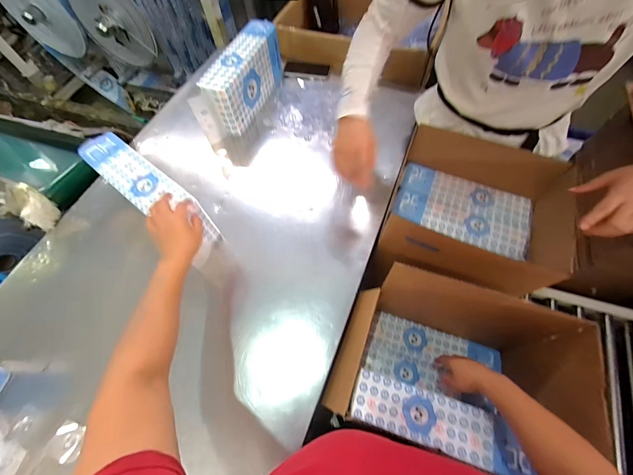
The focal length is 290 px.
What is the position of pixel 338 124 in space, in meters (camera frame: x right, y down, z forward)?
(0.046, -0.236, 0.595)

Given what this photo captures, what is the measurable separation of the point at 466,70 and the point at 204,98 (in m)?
0.645

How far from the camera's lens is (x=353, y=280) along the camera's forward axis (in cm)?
65.5

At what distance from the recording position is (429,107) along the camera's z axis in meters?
0.729

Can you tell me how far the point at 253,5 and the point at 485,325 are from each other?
70.63 inches

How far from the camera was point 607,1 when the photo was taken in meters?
0.410

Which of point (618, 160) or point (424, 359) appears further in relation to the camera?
point (618, 160)

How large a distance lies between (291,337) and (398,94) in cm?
83.6

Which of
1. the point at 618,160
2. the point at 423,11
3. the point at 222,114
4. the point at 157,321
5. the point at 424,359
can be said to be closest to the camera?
the point at 157,321

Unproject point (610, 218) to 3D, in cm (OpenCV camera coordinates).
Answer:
(49.8, -3.3, 48.5)

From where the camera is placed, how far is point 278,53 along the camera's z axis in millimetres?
927

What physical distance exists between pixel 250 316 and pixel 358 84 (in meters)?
0.548

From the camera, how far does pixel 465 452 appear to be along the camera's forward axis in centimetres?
49.1

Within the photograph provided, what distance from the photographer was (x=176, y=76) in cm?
171.6

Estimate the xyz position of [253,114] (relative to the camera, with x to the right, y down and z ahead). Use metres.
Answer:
(-0.201, -0.389, 0.908)

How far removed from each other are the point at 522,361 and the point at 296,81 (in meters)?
1.021

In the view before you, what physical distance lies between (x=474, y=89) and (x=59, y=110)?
98.97 inches

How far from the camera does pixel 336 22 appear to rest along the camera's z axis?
1169mm

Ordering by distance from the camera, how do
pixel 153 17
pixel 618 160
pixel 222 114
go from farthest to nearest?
1. pixel 153 17
2. pixel 618 160
3. pixel 222 114

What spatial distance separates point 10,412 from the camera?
0.556 m

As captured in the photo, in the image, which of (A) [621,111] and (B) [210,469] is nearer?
(B) [210,469]

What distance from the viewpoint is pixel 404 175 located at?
76.8cm

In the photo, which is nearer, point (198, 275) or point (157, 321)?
point (157, 321)
